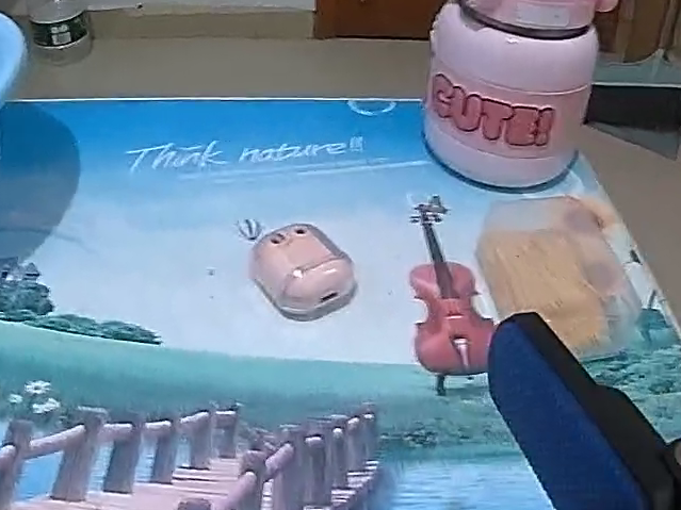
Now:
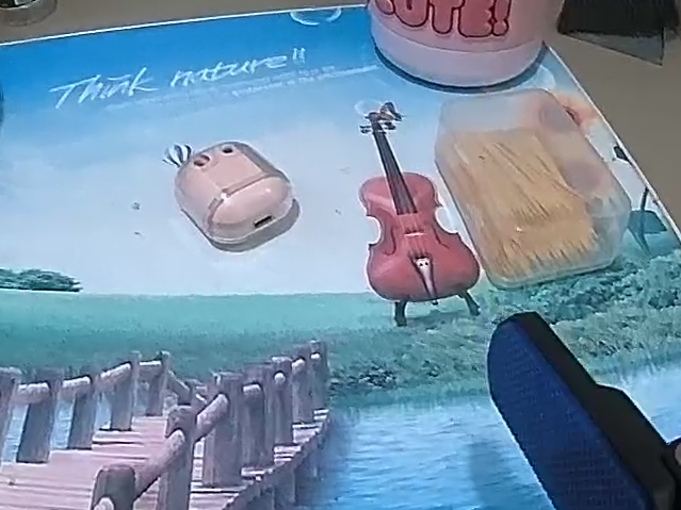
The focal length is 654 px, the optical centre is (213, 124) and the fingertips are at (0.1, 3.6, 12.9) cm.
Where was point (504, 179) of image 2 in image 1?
[534, 275]
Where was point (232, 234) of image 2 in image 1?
[301, 306]
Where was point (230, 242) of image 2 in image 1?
[298, 312]
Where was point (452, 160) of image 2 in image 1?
[490, 254]
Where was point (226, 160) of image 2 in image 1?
[299, 240]
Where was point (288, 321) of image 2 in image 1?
[346, 384]
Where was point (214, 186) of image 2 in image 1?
[288, 263]
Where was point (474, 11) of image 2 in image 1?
[521, 123]
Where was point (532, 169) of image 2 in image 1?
[558, 268]
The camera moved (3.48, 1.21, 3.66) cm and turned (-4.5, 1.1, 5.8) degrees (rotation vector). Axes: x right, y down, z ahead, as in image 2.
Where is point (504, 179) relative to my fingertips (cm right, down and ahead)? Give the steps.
In image 1: (534, 275)
Lens distortion: too large to triangulate
Depth by eye ≈ 27.0 cm
Right of the camera ≈ 12.9 cm
Down from the camera ≈ 2.5 cm
From the fingertips = (right, down, depth) - fingertips = (12.9, 2.5, 27.0) - (0.1, 3.6, 12.9) = (12.8, -1.1, 14.1) cm
If I closed now, would that point be between the fingertips? no
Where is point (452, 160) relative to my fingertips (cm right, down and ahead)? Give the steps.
In image 1: (490, 254)
Lens distortion: too large to triangulate
Depth by eye ≈ 28.4 cm
Right of the camera ≈ 10.9 cm
Down from the camera ≈ 1.6 cm
From the fingertips = (right, down, depth) - fingertips = (10.9, 1.6, 28.4) - (0.1, 3.6, 12.9) = (10.8, -2.0, 15.5) cm
If I closed now, would that point be between the fingertips? no
